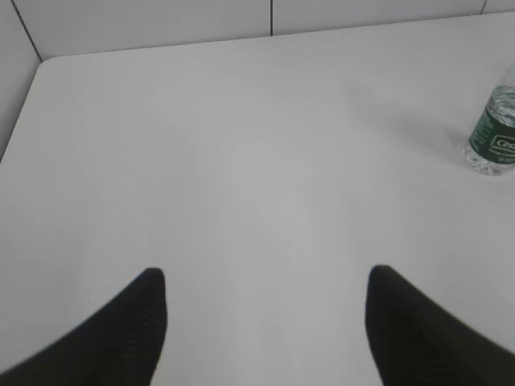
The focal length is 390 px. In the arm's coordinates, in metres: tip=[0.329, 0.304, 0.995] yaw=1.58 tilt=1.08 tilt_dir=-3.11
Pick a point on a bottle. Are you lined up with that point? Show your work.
Bottle: pixel (491, 145)
Going straight down, the gripper lands: below the image
Error right in the image: about 0.244 m
Error up in the image: about 0.268 m
Image right, in the arm's axes = (cos(yaw), sin(yaw)) = (cos(1.58), sin(1.58)) = (-0.009, 1.000)
Image up, in the arm's axes = (-sin(yaw), cos(yaw)) = (-1.000, -0.009)
Move = error right * image right + error up * image up = 0.244 * (-0.009, 1.000) + 0.268 * (-1.000, -0.009) = (-0.270, 0.242) m
Goal = tip + move = (0.329, 0.304) + (-0.270, 0.242) = (0.059, 0.546) m
Length of the move = sqrt((-0.270)^2 + 0.242^2) = 0.363 m
Lined up (within 0.02 m)? 0.363 >= 0.02, so no
